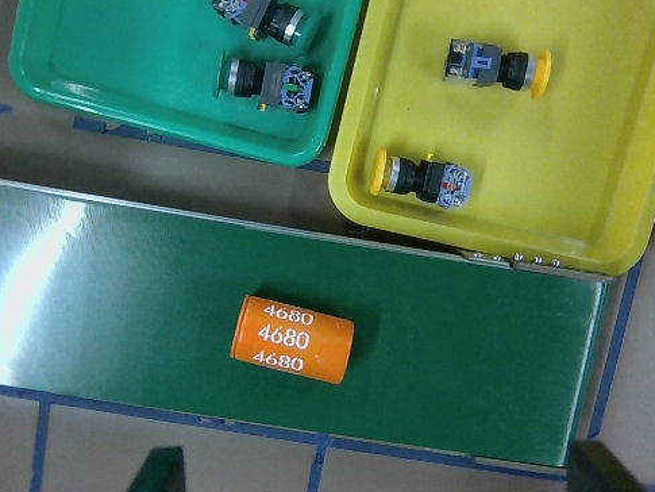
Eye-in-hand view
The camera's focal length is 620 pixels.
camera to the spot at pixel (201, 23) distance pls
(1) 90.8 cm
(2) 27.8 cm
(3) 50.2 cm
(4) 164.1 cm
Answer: (3)
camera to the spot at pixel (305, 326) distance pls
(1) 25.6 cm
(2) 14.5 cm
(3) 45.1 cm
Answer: (3)
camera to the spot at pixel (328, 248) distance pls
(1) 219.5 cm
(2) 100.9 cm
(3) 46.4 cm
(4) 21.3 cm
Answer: (3)
